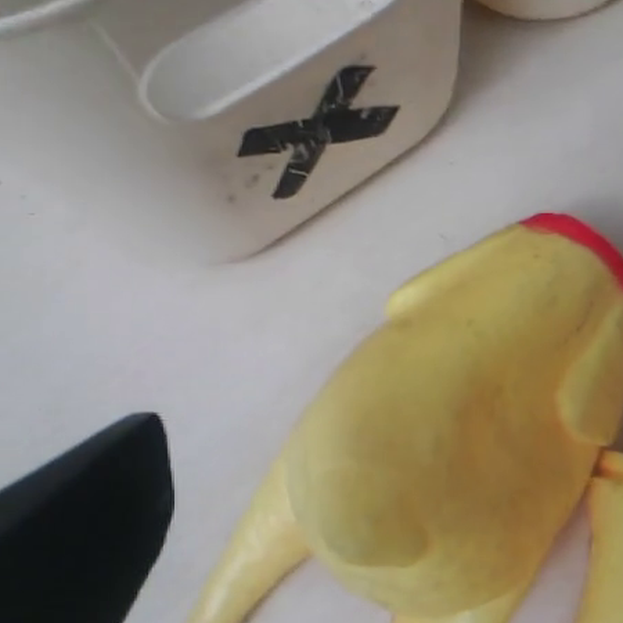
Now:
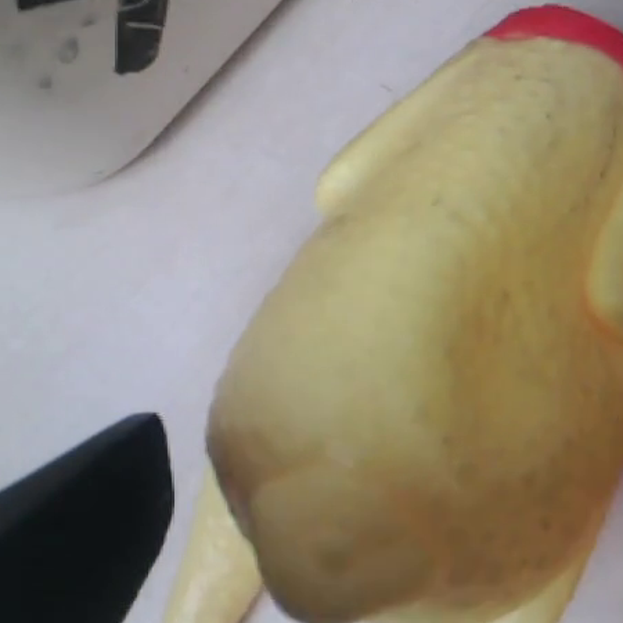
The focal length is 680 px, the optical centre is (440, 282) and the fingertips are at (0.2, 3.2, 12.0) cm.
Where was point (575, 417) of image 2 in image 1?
[533, 481]
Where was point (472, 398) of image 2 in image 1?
[467, 448]
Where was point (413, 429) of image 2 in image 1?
[427, 456]
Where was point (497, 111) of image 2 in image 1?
[519, 274]
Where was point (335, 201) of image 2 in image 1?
[402, 309]
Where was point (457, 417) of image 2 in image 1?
[457, 456]
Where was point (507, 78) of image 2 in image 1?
[529, 255]
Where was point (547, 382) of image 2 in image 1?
[517, 453]
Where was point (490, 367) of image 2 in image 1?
[482, 433]
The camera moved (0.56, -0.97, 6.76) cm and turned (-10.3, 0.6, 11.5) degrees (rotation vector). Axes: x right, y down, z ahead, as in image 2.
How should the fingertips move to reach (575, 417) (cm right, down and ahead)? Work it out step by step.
In image 1: (533, 481)
Lens distortion: small
With the camera's turn undone = (533, 481) rotated by (10.3, -0.6, -11.5) degrees = (547, 333)
Shift in y = 333 - 417 = -84 px
Pixels from centre = 333 - 282 = 51 px
Depth = (focal length × move down - pixels from centre × move ahead) / shift = (680 × (-0.97) - 51 × 6.76) / (-84) = (-659.6 - 344.76) / (-84) = -1004.36 / (-84) = 12.0 cm
Right of the camera = (x - centre x) × depth / focal length = (575 - 440) × 12.0 / 680 = 2.4 cm
Down from the camera = (y - centre y) × depth / focal length = (417 - 282) × 12.0 / 680 = 2.4 cm
From the fingertips = (right, down, depth) - fingertips = (2.4, 2.4, 12.0) - (0.2, 3.2, 12.0) = (2.2, -0.8, 0.0) cm
Between the fingers? maybe
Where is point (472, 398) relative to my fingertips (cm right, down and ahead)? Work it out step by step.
In image 1: (467, 448)
Lens distortion: small
With the camera's turn undone = (467, 448) rotated by (10.3, -0.6, -11.5) degrees = (479, 316)
Shift in y = 316 - 398 = -82 px
Pixels from centre = 316 - 282 = 34 px
Depth = (focal length × move down - pixels from centre × move ahead) / shift = (680 × (-0.97) - 34 × 6.76) / (-82) = (-659.6 - 229.84) / (-82) = -889.44 / (-82) = 10.8 cm
Right of the camera = (x - centre x) × depth / focal length = (472 - 440) × 10.8 / 680 = 0.5 cm
Down from the camera = (y - centre y) × depth / focal length = (398 - 282) × 10.8 / 680 = 1.8 cm
From the fingertips = (right, down, depth) - fingertips = (0.5, 1.8, 10.8) - (0.2, 3.2, 12.0) = (0.3, -1.4, -1.2) cm
Between the fingers? maybe
